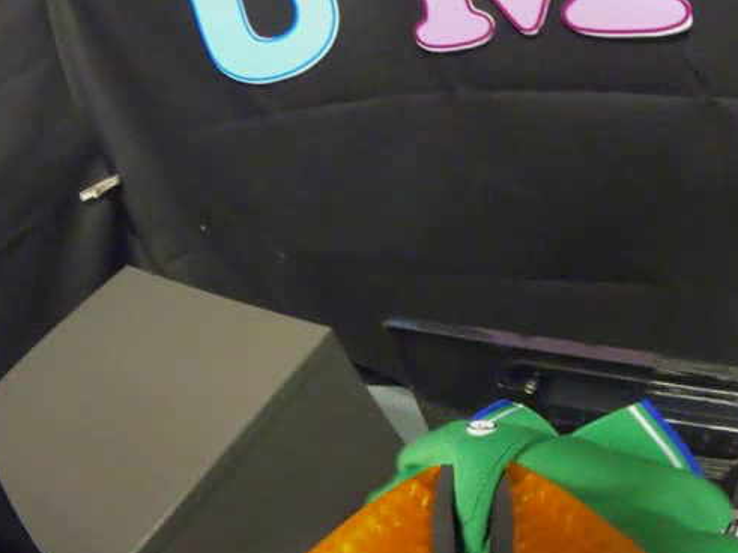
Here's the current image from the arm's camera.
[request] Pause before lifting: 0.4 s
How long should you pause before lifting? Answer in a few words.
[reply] 0.4 s
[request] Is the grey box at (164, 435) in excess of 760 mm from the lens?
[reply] No
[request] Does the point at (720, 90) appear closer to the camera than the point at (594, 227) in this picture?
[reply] Yes
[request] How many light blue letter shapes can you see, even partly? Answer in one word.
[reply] One
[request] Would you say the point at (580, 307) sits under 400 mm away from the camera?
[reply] No
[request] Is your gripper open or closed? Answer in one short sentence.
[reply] My gripper is closed on some green fabric.
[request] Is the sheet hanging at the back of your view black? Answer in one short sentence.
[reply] Yes, the sheet hanging at the back is black.
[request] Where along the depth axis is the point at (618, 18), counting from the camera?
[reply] 481 mm
